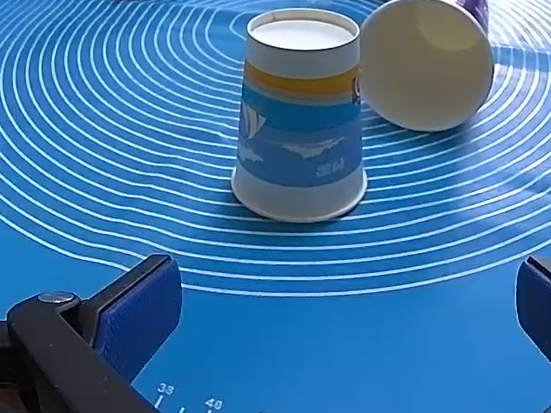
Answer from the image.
For horizontal centring in the image, the purple cup seen at (430,63) has to move to the left.
Toward the purple cup seen at (430,63), the blue sailboat-printed paper cup seen at (299,129) must move in the image in this vertical direction: up.
If the robot picked up the blue sailboat-printed paper cup seen at (299,129), it would carry it to the purple cup seen at (430,63) by moving it to the right in the frame.
